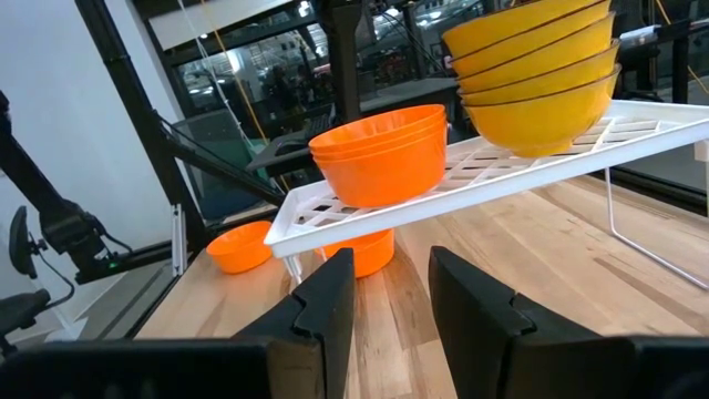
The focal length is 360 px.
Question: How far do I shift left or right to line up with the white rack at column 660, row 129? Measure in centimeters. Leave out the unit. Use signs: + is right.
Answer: 22.9

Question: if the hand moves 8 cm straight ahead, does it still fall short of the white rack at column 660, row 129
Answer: Yes.

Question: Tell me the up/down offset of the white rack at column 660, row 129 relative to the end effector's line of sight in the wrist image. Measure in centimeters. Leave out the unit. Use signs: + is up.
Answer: 1.0

